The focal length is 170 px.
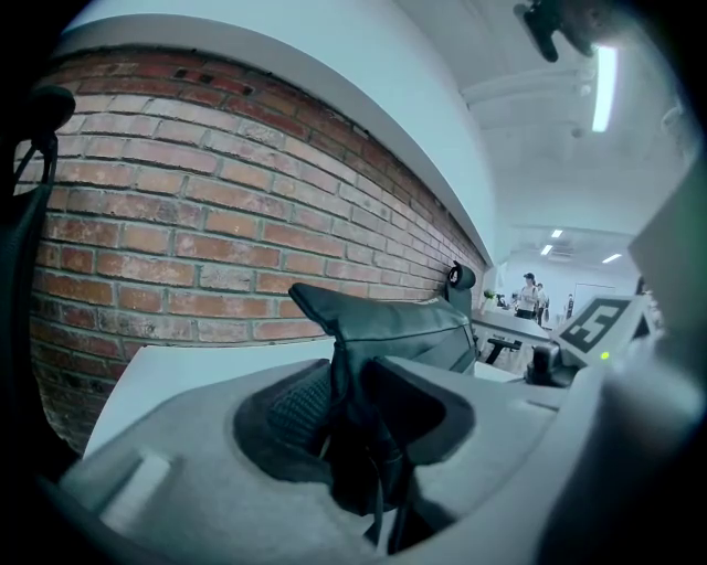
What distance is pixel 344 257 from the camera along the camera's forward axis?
0.494 m

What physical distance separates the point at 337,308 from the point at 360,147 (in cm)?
58.6

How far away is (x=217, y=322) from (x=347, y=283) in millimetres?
362

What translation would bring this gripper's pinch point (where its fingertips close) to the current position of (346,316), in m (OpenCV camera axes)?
(-0.013, -0.029, 0.001)

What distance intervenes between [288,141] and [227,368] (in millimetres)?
556

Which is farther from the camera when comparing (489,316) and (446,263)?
(489,316)

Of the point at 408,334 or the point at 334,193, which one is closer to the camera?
the point at 408,334

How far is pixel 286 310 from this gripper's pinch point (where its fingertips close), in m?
0.341

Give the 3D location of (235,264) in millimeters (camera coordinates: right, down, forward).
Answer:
(-253, -33, 312)

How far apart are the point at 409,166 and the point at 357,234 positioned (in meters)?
0.385

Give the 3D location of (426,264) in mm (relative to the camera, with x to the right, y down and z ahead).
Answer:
(387, -82, 842)

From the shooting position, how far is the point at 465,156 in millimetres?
719

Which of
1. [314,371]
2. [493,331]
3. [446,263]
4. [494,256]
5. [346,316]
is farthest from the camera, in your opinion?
[494,256]

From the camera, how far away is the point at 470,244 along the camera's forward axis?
1.421 metres

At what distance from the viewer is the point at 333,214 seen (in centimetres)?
44.9

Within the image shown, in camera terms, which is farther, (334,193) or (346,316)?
(334,193)

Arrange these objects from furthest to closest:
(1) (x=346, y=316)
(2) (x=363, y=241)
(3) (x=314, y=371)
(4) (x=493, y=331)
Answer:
(4) (x=493, y=331)
(2) (x=363, y=241)
(1) (x=346, y=316)
(3) (x=314, y=371)

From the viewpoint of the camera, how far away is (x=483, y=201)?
1.004 metres

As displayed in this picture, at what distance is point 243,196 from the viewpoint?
300mm

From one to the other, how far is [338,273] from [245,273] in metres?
0.250

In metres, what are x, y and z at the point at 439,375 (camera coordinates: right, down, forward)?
(0.041, 0.047, 0.069)

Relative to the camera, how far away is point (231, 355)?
1.007 ft

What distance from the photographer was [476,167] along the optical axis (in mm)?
838

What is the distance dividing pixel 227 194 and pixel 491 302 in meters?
2.252

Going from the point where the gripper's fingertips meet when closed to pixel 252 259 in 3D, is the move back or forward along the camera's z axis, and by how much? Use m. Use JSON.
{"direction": "forward", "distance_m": 0.224}

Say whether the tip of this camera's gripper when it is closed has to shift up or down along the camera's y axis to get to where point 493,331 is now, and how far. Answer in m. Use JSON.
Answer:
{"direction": "down", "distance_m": 0.399}

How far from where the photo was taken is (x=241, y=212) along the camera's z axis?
0.303 meters
